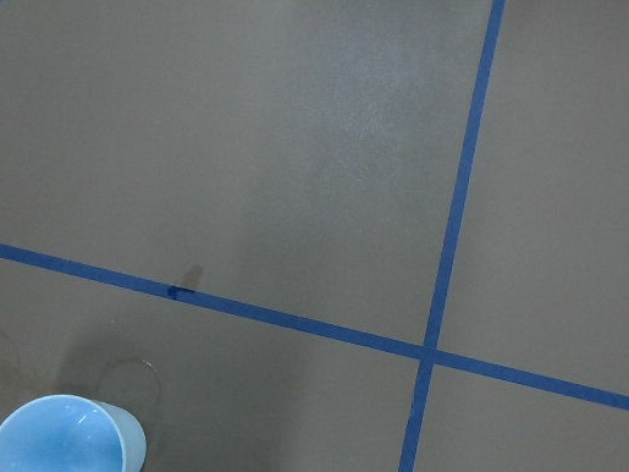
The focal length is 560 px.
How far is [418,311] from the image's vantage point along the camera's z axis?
0.411 metres

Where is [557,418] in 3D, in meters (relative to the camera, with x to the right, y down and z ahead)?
(0.173, 0.130, 0.395)

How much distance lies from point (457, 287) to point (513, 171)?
0.104 m

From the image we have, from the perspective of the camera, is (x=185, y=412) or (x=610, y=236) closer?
(x=185, y=412)

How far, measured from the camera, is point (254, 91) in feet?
1.473

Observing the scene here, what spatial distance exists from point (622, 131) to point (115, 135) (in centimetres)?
39.9

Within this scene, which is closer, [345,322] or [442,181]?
[345,322]

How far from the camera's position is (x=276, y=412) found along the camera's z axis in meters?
0.391

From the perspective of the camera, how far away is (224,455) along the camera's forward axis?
384 millimetres

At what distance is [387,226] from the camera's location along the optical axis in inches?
16.77

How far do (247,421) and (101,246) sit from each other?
166mm

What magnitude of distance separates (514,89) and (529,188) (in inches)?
3.29

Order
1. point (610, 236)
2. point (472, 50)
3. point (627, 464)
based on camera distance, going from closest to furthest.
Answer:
1. point (627, 464)
2. point (610, 236)
3. point (472, 50)

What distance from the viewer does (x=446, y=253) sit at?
1.385 feet

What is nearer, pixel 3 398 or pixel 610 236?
pixel 3 398

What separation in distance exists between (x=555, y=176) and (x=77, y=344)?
0.378 metres

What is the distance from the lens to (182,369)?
15.62 inches

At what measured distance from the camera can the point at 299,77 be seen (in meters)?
0.453

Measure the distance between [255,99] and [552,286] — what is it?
0.268m

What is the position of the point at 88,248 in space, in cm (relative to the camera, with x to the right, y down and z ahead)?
(-16.6, 1.0, 41.6)

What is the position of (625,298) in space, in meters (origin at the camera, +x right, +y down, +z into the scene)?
(0.233, 0.047, 0.417)

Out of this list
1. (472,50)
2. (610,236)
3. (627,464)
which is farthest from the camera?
(472,50)

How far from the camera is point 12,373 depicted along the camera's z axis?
1.290ft
